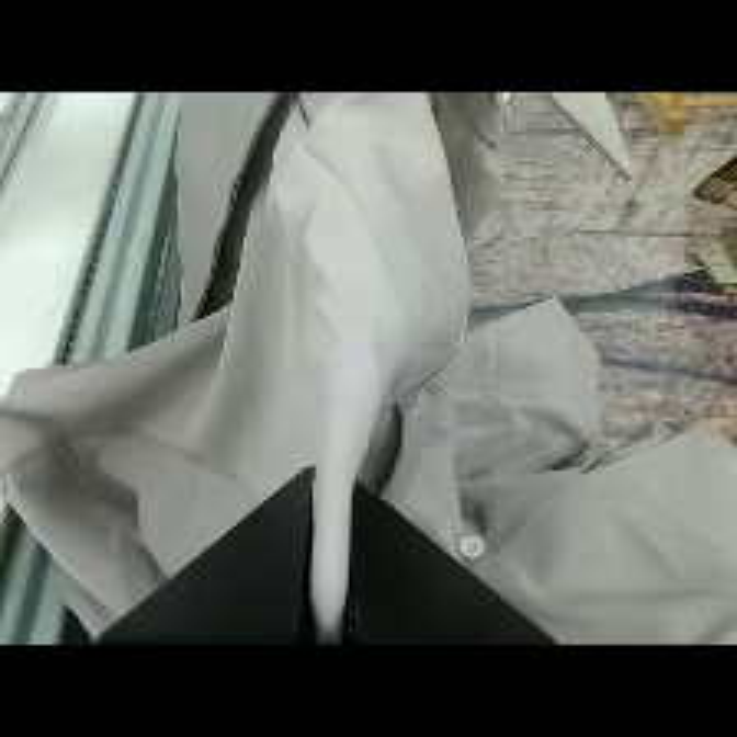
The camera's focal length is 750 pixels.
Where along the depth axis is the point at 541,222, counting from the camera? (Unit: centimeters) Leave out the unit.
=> 59.8
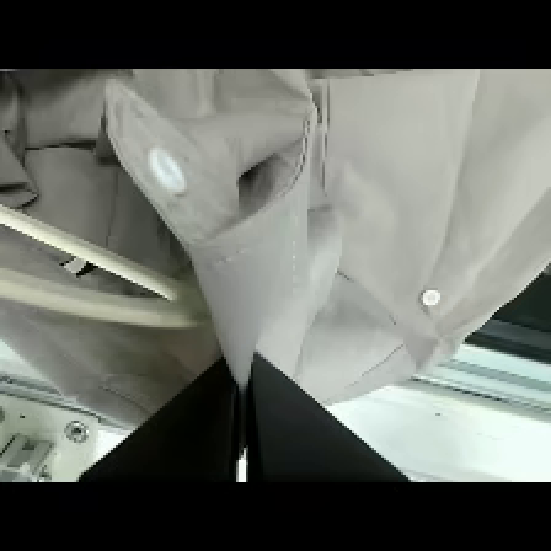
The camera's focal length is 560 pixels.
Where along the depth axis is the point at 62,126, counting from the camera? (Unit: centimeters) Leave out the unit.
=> 36.8
